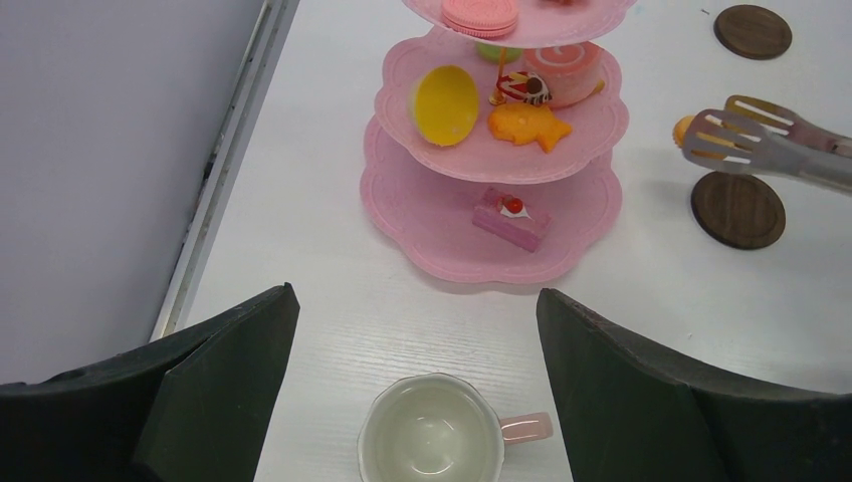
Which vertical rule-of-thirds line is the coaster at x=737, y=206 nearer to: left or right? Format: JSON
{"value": "right"}
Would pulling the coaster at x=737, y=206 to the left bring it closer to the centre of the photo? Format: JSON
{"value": "yes"}
